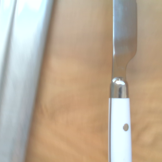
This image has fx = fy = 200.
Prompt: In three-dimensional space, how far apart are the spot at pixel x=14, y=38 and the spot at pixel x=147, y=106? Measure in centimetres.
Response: 12.4 centimetres

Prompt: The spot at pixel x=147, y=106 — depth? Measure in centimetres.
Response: Estimated at 17.6 centimetres.

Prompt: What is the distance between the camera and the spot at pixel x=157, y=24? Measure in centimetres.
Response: 17.9 centimetres from the camera.

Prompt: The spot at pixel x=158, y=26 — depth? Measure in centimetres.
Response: The depth is 17.9 centimetres.

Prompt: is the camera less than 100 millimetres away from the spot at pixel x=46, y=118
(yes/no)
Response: no

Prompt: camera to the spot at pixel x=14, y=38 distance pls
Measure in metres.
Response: I'd estimate 0.164 metres.

